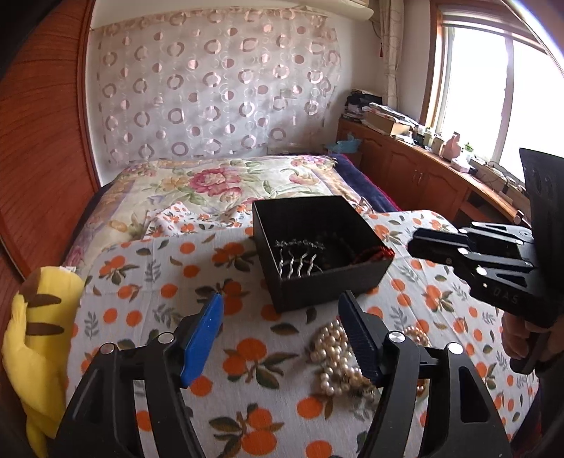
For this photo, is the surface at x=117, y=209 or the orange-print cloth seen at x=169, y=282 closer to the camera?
the orange-print cloth seen at x=169, y=282
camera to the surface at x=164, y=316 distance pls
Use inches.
about 7.6 inches
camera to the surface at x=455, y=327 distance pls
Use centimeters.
about 19.6 centimeters
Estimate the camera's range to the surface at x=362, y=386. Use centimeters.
about 15.0 centimeters
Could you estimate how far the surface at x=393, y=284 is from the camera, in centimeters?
about 25.1 centimeters
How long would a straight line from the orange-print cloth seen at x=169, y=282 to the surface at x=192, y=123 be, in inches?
about 74.4 inches
